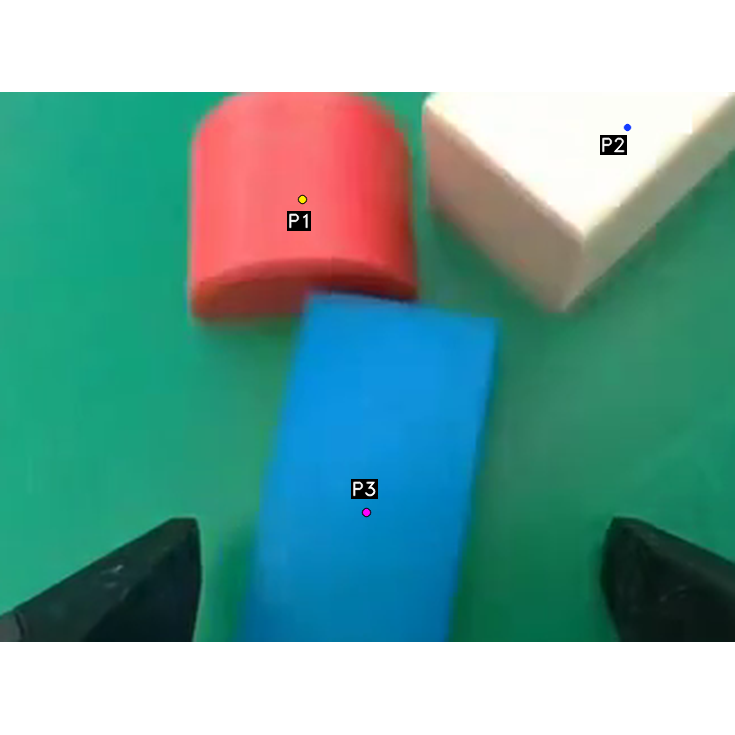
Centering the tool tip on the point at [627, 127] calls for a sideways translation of 2.5 centimeters right.
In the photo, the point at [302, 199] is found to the left of the gripper.
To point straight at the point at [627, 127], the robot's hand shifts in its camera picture up.
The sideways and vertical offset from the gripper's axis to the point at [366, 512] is 0.6 centimeters left and 1.4 centimeters up.
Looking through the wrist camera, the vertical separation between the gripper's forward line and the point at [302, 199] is 5.2 centimeters up.
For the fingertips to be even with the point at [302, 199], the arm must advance 1.3 centimeters.
